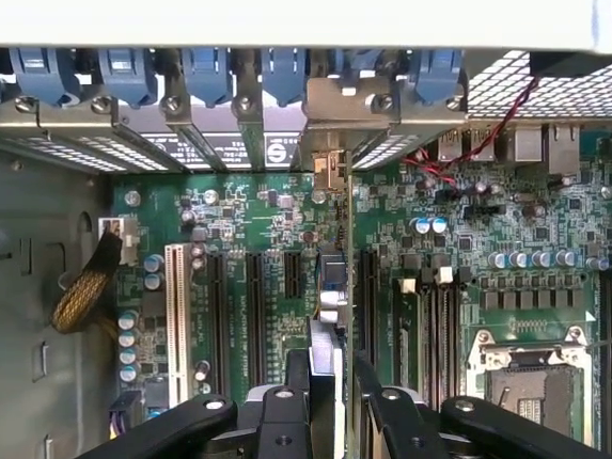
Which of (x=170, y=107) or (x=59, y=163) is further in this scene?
(x=59, y=163)

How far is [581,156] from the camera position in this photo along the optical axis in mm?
242

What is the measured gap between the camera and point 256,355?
227 millimetres

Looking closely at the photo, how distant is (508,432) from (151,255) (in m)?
0.185

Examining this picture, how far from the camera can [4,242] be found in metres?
0.142

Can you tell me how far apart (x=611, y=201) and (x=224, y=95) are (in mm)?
242

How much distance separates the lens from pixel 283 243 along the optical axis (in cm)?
23.0

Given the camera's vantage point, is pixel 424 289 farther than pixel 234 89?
Yes

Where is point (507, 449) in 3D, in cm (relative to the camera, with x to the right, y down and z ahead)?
(4.2, 4.6, 8.8)

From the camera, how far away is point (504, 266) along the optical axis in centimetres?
23.4

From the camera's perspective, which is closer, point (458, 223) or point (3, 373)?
point (3, 373)

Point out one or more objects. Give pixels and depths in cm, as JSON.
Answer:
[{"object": "green motherboard", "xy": [245, 219], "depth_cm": 22.8}, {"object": "open CPU socket", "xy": [528, 380], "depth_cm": 24.1}, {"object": "gpu", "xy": [335, 294], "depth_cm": 14.8}]

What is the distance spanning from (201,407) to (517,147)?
0.192 meters

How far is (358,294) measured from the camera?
22.9 cm

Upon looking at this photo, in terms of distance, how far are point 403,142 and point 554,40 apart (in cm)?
7.1

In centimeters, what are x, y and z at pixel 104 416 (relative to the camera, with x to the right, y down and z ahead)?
(-10.6, 9.8, 21.4)

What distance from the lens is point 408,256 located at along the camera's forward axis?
0.763 feet

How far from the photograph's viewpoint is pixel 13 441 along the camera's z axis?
0.143 metres
